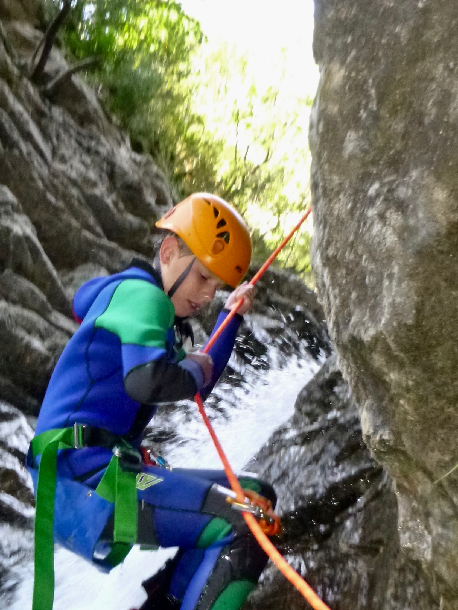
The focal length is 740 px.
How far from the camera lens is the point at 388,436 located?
8.16ft

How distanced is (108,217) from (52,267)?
3034mm

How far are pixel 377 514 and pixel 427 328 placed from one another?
5.69ft

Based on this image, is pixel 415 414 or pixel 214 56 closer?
pixel 415 414

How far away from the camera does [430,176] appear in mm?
2311

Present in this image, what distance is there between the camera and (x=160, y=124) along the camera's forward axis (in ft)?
60.7

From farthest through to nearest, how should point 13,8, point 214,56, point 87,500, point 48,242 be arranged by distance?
point 214,56 → point 13,8 → point 48,242 → point 87,500

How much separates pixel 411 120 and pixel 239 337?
1047 centimetres

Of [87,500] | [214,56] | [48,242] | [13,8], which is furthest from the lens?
[214,56]

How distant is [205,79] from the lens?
20.1m

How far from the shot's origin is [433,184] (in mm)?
2297

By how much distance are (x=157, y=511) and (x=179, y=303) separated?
1.02 metres

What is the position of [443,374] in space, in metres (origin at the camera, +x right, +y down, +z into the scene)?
(0.65, 0.22, 2.29)

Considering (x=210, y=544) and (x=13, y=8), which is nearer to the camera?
(x=210, y=544)

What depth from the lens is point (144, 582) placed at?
3692 millimetres

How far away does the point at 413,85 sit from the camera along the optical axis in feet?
7.86

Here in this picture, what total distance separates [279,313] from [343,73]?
12.2m

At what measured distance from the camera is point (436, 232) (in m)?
2.28

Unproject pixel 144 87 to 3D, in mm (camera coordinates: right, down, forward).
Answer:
(-1933, -4829, 17170)

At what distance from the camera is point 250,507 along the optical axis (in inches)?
122

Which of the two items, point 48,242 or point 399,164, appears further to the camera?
point 48,242

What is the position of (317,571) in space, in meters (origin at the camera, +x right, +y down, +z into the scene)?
(0.46, 1.38, 3.71)

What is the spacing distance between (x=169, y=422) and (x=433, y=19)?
727 centimetres
